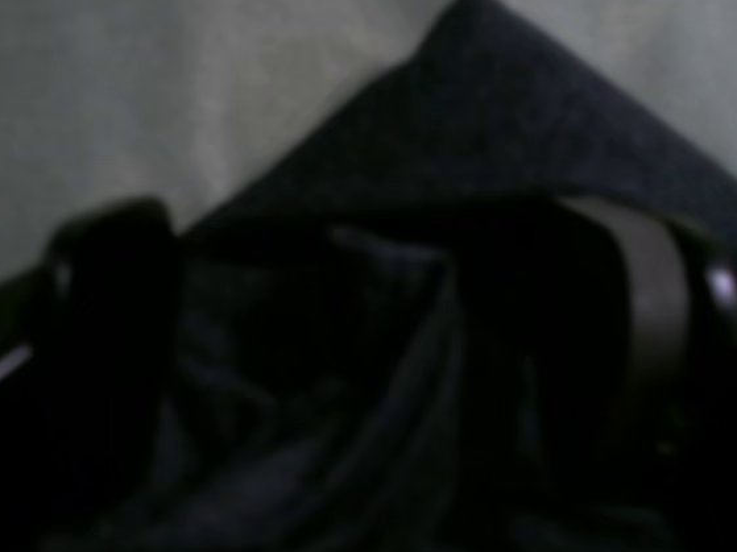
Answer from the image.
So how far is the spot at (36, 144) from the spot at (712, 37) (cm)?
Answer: 13.8 centimetres
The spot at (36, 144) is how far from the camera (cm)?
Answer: 11.4 centimetres
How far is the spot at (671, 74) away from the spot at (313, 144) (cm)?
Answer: 8.3 centimetres
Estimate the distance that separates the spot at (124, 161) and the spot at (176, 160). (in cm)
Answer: 0.8 centimetres
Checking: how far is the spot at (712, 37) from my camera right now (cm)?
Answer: 15.6 centimetres
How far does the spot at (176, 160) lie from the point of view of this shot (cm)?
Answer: 12.0 centimetres
